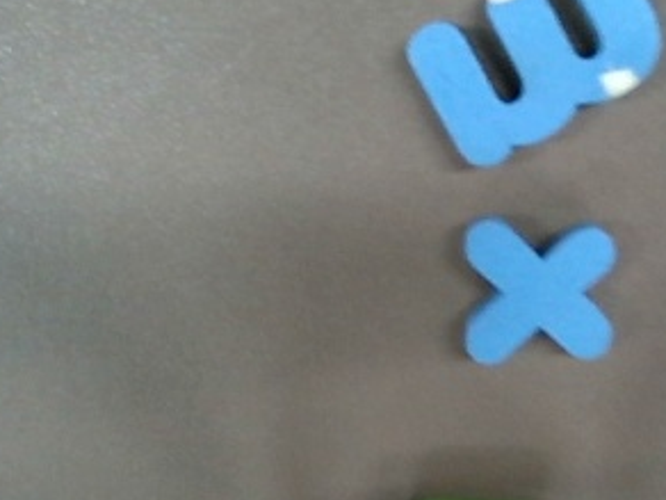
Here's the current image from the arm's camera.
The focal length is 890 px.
Looking through the camera, pixel (528, 156) is about 14.4 centimeters away.
The real-world distance between pixel (491, 302) and pixel (528, 156) is approximately 2.5 centimeters.
Pixel (616, 386) is at a depth of 14.9 centimeters.
Pixel (539, 170) lies at roughly 14.4 centimeters from the camera.
The distance between the camera and pixel (491, 302) comes out to 14.3 centimeters.
